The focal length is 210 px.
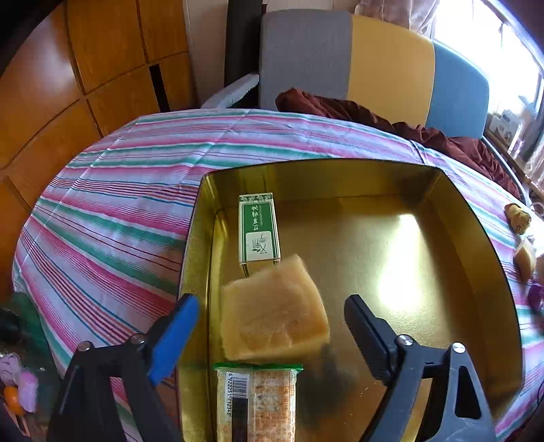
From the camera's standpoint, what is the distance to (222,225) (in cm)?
20.7

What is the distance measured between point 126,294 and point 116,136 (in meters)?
0.505

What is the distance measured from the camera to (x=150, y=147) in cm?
33.6

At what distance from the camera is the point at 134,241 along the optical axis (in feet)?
0.679

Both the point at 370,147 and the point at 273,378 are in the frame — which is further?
the point at 370,147

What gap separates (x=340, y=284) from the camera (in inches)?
6.67

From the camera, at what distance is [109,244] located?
20.6cm

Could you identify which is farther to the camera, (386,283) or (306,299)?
(386,283)

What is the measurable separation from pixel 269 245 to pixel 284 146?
0.657 ft

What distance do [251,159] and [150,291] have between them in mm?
212

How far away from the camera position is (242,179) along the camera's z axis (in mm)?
194

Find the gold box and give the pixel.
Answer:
(476, 258)

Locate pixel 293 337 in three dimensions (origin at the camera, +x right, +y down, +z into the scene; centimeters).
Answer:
(1.4, 6.0, 11.6)

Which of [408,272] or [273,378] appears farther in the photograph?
[408,272]

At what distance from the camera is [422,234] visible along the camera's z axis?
0.194m

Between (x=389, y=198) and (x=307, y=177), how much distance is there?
0.367 feet

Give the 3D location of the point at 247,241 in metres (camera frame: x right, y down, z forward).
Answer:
(-0.018, 0.003, 0.161)

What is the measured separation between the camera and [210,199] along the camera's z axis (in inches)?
7.59
